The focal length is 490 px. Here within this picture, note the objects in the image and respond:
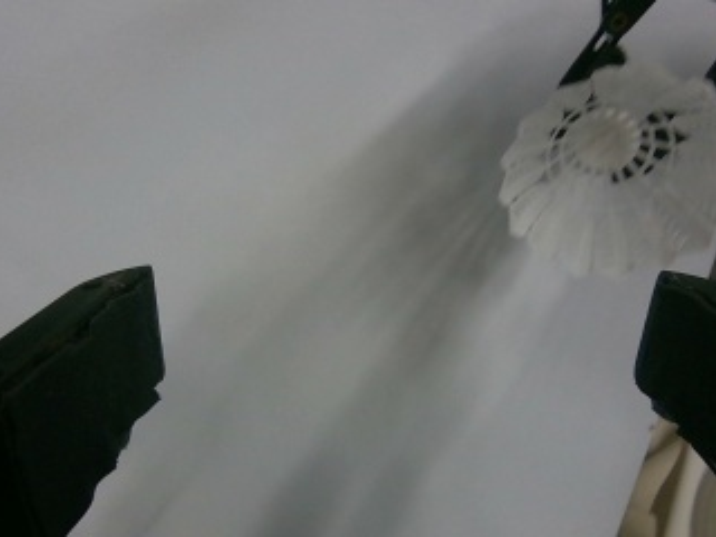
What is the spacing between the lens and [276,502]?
0.187 m

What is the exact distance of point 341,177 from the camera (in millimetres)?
275

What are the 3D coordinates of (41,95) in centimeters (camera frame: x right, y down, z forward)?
(-18.5, -10.1, 28.0)

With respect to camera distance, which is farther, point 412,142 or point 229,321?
point 412,142

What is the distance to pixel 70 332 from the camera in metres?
0.067

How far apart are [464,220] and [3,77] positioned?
0.283m

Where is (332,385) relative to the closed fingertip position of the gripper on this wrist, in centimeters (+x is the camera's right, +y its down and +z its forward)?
(-2.0, 4.4, 10.0)

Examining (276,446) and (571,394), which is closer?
(276,446)

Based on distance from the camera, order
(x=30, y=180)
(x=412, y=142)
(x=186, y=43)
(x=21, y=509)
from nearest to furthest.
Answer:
(x=21, y=509), (x=30, y=180), (x=412, y=142), (x=186, y=43)

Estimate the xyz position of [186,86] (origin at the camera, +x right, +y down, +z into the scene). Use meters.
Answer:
(-0.106, -0.112, 0.298)

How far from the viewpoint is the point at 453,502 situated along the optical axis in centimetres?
19.6

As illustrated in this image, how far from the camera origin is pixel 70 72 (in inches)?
11.50

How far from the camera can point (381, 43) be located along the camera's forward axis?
34.3cm

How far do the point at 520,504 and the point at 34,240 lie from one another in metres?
0.251

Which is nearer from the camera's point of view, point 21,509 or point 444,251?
point 21,509

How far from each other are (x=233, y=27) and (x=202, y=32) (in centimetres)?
2.2

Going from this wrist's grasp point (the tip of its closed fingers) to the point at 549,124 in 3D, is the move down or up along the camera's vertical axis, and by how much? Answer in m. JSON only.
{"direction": "up", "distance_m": 0.055}

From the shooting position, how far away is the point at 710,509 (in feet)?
0.785

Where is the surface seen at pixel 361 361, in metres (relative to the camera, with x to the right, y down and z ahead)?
(0.001, 0.042, 0.221)

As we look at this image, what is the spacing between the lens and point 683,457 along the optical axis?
0.866 ft

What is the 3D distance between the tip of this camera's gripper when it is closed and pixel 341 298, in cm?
12.4

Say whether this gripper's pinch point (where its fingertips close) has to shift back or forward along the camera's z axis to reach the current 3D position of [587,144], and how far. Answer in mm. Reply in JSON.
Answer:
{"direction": "forward", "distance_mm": 52}

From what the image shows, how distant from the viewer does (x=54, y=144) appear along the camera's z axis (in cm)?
26.3

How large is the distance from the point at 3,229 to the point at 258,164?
0.424ft

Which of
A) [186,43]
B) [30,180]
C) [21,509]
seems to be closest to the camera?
[21,509]

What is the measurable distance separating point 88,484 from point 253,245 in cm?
18.3

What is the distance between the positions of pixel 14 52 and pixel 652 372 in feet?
1.210
